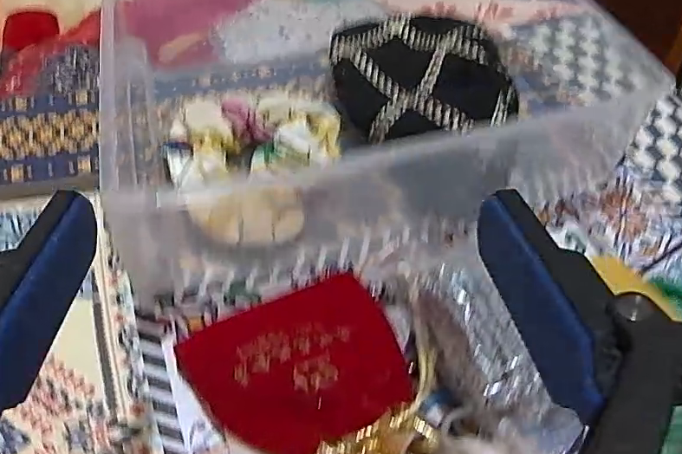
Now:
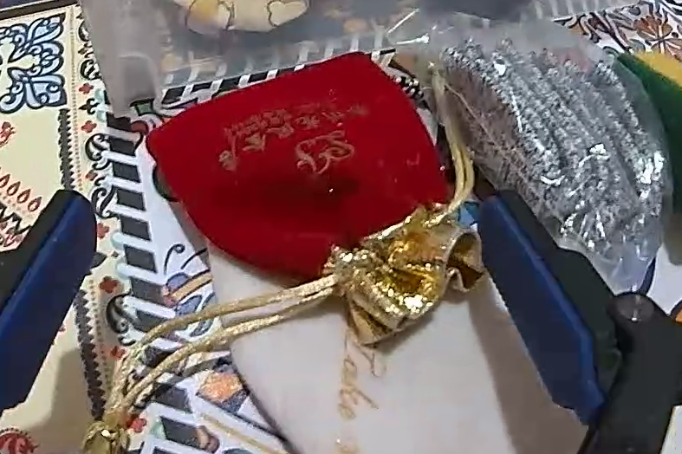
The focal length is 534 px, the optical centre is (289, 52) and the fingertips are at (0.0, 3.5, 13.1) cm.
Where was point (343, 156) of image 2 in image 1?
[329, 379]
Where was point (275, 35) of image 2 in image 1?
[278, 248]
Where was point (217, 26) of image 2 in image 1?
[229, 242]
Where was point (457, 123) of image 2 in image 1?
[425, 328]
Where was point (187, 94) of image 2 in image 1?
[202, 294]
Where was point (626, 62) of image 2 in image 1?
[576, 264]
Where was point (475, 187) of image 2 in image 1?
[436, 383]
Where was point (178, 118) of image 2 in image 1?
[198, 330]
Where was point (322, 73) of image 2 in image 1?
[315, 294]
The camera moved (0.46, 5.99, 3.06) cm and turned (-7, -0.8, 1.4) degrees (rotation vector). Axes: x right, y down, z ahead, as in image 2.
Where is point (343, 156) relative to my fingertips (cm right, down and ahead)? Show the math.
Match in image 1: (329, 379)
Lens distortion: too large to triangulate
Depth by eye: about 12.7 cm
Right of the camera = (x - centre x) * depth / focal length = (343 - 289) * 12.7 / 534 = 1.3 cm
Down from the camera = (y - centre y) * depth / focal length = (156 - 52) * 12.7 / 534 = 2.5 cm
Offset = (right, down, depth) - fingertips = (1.3, 2.5, 12.7) - (0.0, 3.5, 13.1) = (1.3, -1.0, -0.4) cm
Between the fingers? maybe
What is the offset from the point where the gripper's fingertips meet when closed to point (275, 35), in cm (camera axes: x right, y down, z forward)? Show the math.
Match in image 1: (278, 248)
Lens distortion: too large to triangulate
Depth by eye: about 17.5 cm
Right of the camera = (x - centre x) * depth / focal length = (275 - 289) * 17.5 / 534 = -0.5 cm
Down from the camera = (y - centre y) * depth / focal length = (35 - 52) * 17.5 / 534 = -0.6 cm
Offset = (right, down, depth) - fingertips = (-0.5, -0.6, 17.5) - (0.0, 3.5, 13.1) = (-0.5, -4.1, 4.4) cm
Between the fingers? no
